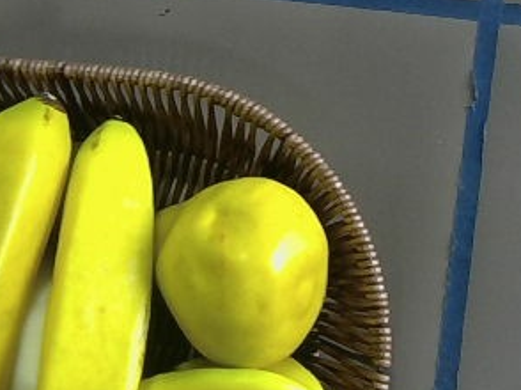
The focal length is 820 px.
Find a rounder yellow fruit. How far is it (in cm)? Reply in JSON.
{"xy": [241, 263], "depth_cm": 30.8}
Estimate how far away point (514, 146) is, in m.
0.38
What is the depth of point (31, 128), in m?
0.33
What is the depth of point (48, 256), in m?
0.33
